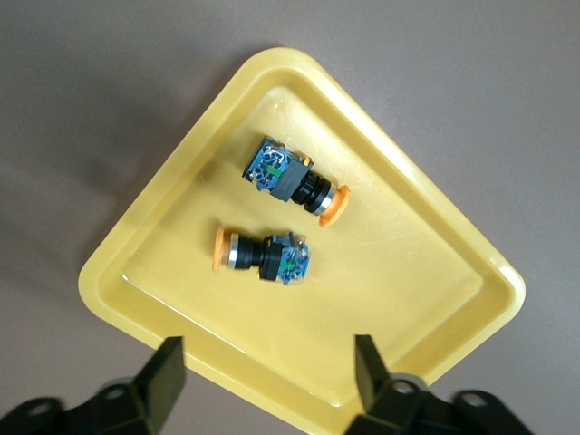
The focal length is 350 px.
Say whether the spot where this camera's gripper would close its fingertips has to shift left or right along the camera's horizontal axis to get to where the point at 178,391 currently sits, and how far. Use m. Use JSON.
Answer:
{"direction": "left", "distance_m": 0.037}

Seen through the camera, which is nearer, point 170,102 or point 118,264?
point 170,102

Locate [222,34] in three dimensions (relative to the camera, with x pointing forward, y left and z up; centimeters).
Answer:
(24.4, 4.9, 12.9)

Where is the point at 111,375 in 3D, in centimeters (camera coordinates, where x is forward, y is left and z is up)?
(34.5, 17.9, -15.6)

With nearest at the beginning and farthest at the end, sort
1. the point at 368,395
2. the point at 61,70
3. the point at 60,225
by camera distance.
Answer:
1. the point at 368,395
2. the point at 61,70
3. the point at 60,225

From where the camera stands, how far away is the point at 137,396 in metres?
0.111

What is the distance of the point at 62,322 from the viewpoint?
0.317m

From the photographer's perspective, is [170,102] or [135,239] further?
[135,239]

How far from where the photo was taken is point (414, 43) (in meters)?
0.259

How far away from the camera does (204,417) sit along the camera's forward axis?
378mm

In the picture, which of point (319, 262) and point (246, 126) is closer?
point (246, 126)

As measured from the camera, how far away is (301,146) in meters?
0.279

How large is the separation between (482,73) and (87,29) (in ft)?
0.954

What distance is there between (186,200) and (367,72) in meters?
0.174

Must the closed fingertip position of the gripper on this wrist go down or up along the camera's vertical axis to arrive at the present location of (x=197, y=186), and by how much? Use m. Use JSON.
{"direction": "up", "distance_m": 0.086}

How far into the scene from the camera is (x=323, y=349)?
0.360 metres

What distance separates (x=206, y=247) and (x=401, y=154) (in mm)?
178

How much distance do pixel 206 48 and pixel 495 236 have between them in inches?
11.81

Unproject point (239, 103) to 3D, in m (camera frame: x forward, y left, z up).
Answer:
(0.242, 0.036, 0.080)

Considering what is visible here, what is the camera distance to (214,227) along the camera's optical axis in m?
0.298

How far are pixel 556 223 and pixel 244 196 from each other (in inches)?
11.65

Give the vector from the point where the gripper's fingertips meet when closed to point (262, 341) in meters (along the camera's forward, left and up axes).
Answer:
(0.184, 0.019, -0.062)

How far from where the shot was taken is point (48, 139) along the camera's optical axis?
0.259 m

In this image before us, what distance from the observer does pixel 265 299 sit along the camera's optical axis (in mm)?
330

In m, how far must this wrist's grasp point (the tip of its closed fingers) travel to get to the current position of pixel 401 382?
0.071

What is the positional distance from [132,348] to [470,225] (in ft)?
1.080

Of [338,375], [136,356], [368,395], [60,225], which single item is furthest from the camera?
[338,375]
